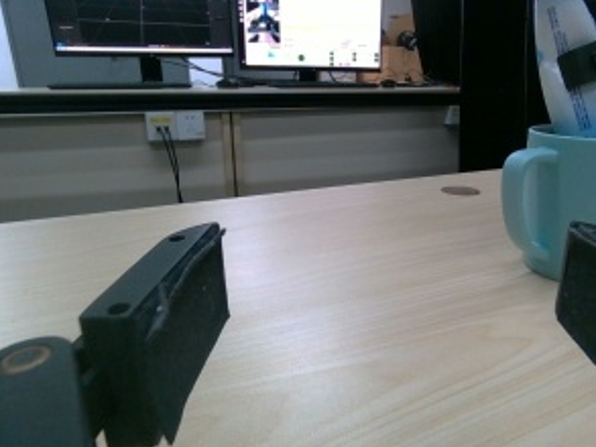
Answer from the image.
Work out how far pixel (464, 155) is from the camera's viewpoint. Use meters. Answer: 1.378 meters
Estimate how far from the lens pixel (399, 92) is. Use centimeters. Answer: 123.9 centimeters
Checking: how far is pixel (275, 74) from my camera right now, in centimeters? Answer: 183.2 centimeters
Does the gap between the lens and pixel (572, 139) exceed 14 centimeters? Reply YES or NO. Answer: YES
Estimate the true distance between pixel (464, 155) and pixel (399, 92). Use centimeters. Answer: 32.5 centimeters
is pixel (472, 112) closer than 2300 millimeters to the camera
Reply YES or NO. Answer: YES
